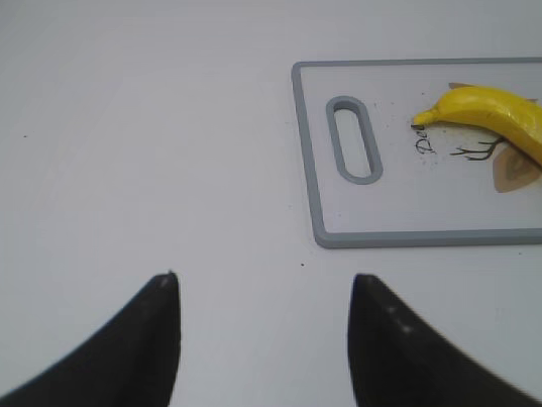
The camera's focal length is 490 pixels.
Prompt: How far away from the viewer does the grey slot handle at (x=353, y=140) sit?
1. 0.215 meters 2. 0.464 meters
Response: 2. 0.464 meters

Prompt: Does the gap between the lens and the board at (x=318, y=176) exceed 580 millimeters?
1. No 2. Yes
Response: 1. No

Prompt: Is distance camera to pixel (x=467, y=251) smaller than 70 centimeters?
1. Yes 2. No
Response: 1. Yes

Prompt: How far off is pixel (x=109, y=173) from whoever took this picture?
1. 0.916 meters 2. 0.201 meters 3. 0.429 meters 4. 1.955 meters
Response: 3. 0.429 meters

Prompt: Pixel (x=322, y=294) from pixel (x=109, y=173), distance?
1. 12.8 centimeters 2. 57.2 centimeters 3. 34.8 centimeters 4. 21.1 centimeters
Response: 4. 21.1 centimeters

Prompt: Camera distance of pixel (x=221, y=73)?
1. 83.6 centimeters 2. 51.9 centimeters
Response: 2. 51.9 centimeters

